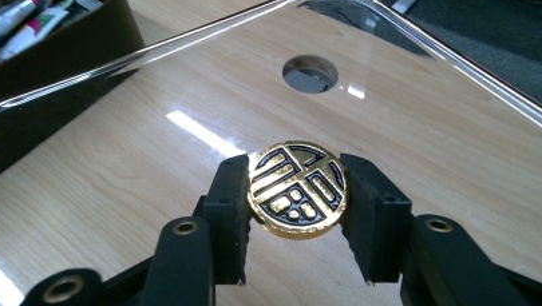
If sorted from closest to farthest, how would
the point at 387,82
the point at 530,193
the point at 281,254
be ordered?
the point at 281,254 < the point at 530,193 < the point at 387,82

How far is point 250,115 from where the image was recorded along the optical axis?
235 millimetres

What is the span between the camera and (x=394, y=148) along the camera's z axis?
222 mm

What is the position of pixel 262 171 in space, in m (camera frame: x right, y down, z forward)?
(-0.003, 0.006, 0.096)

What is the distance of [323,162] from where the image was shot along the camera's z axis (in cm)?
9.6

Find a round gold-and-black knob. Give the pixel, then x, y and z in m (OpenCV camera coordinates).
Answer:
(297, 190), at (0.008, 0.012, 0.091)

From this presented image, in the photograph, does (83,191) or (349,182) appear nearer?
(349,182)

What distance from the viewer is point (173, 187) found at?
0.656 feet

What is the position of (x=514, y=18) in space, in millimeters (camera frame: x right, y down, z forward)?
(1186, -659, 1427)

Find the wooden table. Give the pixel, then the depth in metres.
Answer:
(71, 190), 0.197 metres

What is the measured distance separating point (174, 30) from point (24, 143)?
166 mm

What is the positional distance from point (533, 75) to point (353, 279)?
1.528 meters

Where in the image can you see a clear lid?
(454,130)

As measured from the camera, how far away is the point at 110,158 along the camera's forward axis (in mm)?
211

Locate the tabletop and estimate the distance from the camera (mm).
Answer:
[311,72], 264 mm

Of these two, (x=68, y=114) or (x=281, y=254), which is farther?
(x=68, y=114)

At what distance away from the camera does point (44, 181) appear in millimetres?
200

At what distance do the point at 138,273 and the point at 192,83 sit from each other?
0.692 feet

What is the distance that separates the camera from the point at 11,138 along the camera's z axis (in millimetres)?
196

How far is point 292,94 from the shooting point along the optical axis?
248mm

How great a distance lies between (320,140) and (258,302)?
120 mm
